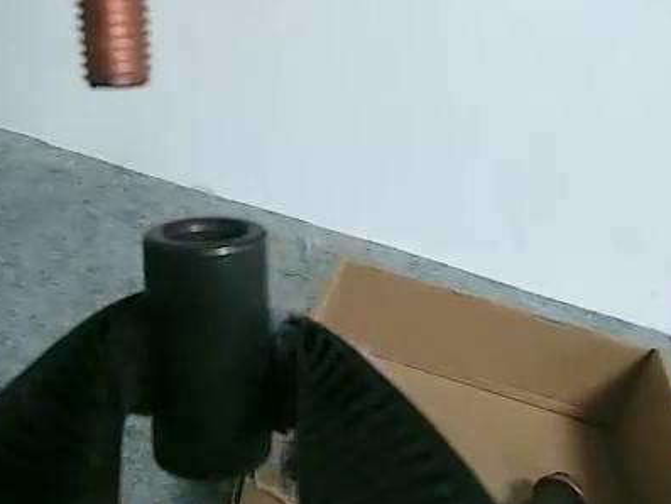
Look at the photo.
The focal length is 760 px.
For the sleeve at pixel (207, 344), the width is 2 cm.
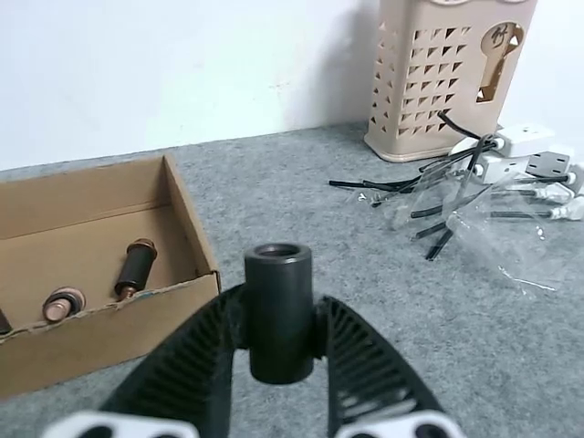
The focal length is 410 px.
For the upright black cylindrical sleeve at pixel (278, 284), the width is 2 cm.
